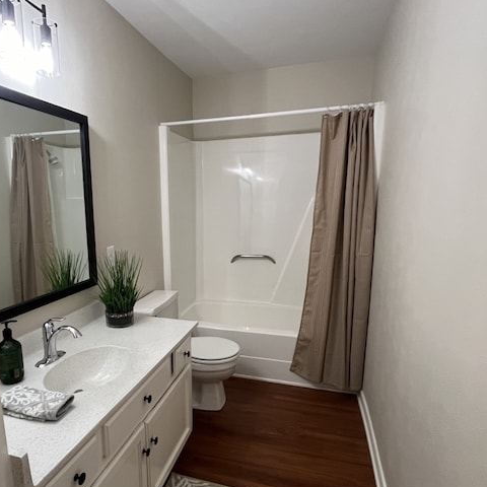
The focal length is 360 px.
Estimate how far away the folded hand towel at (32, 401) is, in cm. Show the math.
Endpoints: (0, 397), (67, 409)
Real size ≈ 21.3 cm
Size in pixels = √((67 − 0)² + (409 − 397)²) = 68 px
Distance from the camera = focal length × real size ÷ size in pixels = 360 × 21.3 ÷ 68 = 112.8 cm
